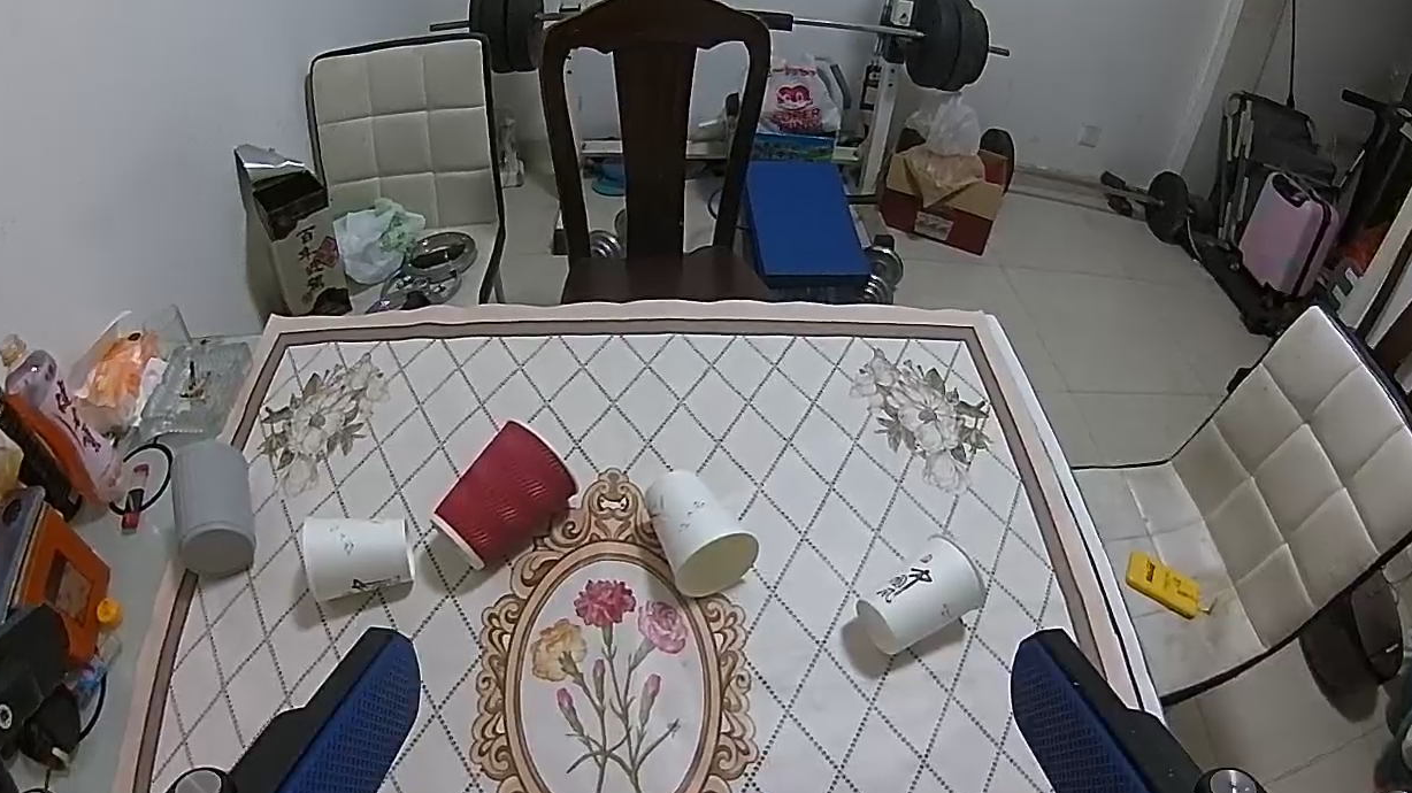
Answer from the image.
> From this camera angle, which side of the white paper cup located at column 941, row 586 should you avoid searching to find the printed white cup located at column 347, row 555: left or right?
right
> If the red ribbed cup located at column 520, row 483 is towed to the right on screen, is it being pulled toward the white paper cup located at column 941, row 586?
yes
